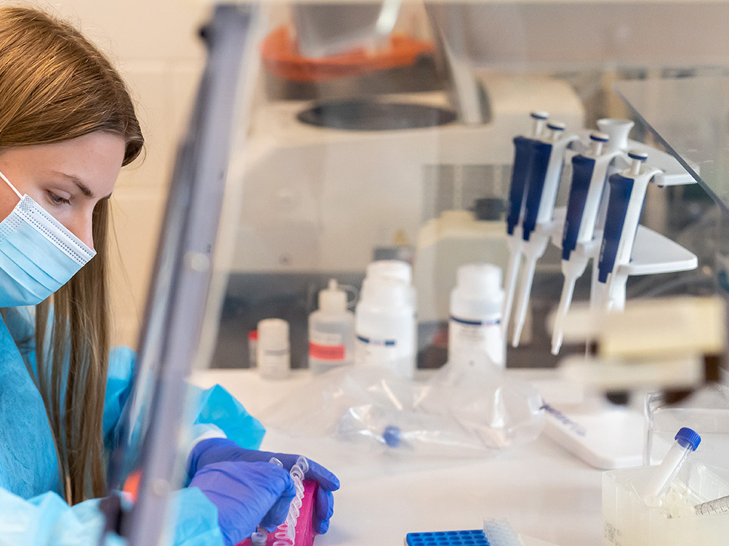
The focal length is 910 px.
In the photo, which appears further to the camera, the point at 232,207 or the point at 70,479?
the point at 70,479

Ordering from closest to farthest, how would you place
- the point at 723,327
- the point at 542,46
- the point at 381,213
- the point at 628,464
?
1. the point at 542,46
2. the point at 723,327
3. the point at 628,464
4. the point at 381,213

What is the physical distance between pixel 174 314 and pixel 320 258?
1067 millimetres

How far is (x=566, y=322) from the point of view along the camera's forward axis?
3.75 ft

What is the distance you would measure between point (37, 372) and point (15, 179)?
312 millimetres

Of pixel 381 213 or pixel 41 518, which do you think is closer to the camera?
pixel 41 518

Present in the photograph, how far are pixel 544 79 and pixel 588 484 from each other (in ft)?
2.00

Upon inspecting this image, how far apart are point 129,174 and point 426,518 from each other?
98cm

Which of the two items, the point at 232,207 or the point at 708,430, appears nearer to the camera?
the point at 232,207

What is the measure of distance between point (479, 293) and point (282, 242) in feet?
1.31

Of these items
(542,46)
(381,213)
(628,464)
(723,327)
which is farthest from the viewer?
(381,213)

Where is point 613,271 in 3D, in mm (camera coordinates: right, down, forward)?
(305, -1, 1120)

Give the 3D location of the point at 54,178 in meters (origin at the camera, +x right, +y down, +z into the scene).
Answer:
(-0.32, -0.10, 0.96)

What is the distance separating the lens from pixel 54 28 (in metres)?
1.01

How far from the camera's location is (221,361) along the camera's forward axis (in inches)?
62.8

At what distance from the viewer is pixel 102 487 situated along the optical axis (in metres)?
1.20

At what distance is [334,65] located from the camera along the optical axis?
0.69 meters

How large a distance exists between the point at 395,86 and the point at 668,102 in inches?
18.0

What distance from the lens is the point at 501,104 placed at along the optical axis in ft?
4.62

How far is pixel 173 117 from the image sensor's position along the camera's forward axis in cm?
176

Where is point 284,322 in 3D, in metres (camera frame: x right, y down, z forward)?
(-0.13, 0.08, 1.52)

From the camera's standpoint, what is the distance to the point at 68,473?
1185 mm

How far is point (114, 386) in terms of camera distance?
1288 mm
